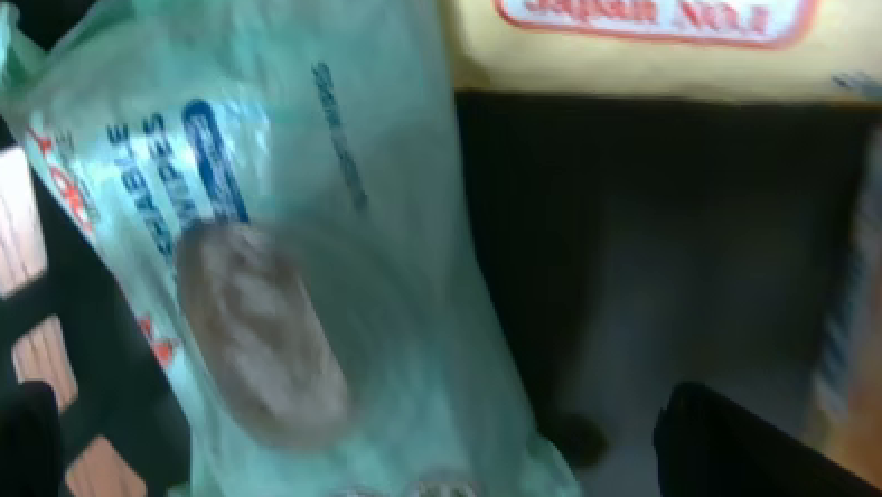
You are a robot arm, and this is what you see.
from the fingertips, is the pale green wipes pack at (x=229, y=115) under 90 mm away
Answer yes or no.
Yes.
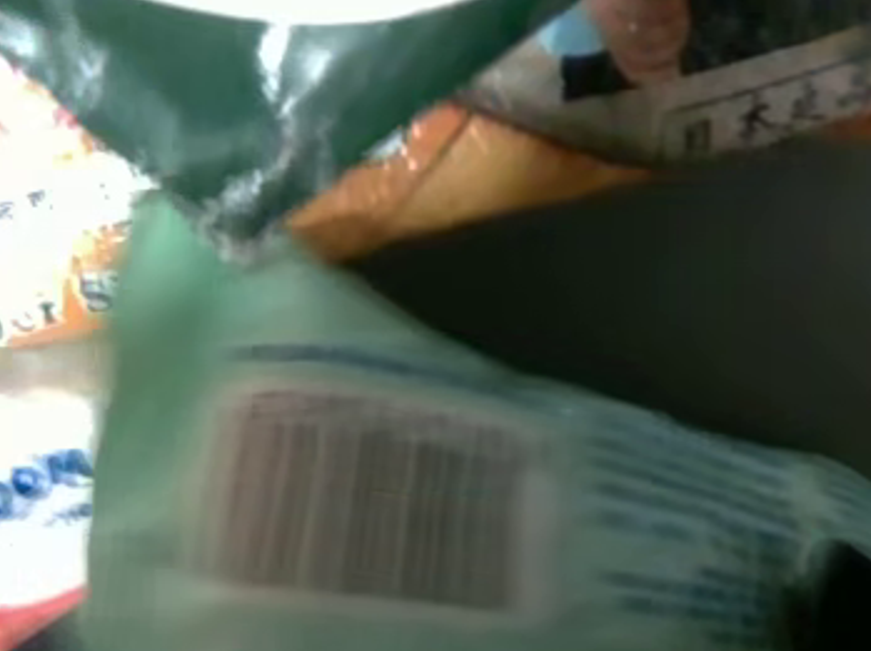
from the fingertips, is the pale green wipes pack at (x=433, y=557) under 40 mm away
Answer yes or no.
Yes.
